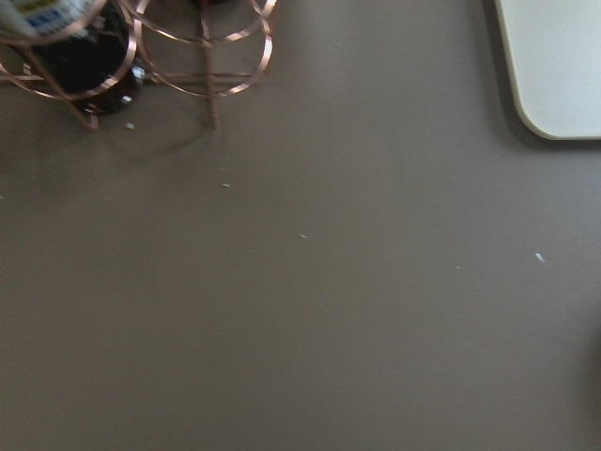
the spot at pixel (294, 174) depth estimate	34.6 cm
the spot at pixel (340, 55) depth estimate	37.1 cm
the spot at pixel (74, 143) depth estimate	32.0 cm
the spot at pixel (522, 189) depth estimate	38.0 cm
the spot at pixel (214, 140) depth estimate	33.9 cm
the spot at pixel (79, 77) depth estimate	26.9 cm
